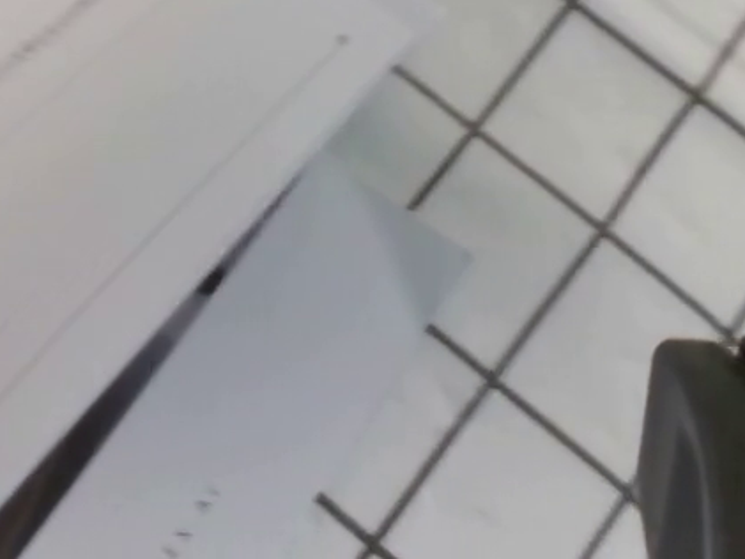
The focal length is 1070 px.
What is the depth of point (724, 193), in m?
0.30
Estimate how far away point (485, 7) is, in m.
0.31
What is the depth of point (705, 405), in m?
0.09
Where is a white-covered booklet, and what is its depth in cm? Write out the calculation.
Position in the image: (287, 400)
Edge pixels: (172, 353), (333, 471)
Span in pixels = √((333 - 172)² + (471 - 353)²) = 200 px
Actual span ≈ 4.9 cm
Distance from the camera = focal length · actual span / span in pixels = 1070 · 4.9 / 200 = 26.2 cm
